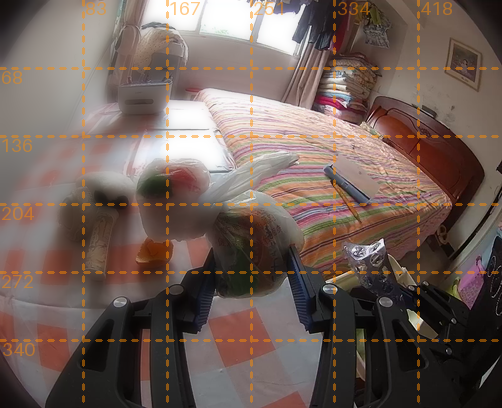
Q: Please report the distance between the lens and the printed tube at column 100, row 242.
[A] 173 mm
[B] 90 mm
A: [A] 173 mm
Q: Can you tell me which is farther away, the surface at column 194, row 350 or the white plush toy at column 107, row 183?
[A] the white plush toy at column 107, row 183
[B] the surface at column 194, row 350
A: [A] the white plush toy at column 107, row 183
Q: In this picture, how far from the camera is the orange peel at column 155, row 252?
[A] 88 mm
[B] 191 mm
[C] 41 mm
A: [B] 191 mm
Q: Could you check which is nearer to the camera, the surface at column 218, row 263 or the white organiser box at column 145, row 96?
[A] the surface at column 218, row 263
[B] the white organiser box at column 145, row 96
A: [A] the surface at column 218, row 263
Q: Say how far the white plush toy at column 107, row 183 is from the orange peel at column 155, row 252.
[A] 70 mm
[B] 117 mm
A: [B] 117 mm
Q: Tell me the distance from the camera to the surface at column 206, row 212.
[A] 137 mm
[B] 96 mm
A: [B] 96 mm
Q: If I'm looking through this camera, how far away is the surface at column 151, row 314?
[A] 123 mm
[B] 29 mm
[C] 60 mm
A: [C] 60 mm
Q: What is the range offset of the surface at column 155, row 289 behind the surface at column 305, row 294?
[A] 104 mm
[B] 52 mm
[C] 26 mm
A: [A] 104 mm
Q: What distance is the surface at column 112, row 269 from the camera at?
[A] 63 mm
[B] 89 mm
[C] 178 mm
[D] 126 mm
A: [C] 178 mm
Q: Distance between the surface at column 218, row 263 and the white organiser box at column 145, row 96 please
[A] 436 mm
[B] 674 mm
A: [B] 674 mm
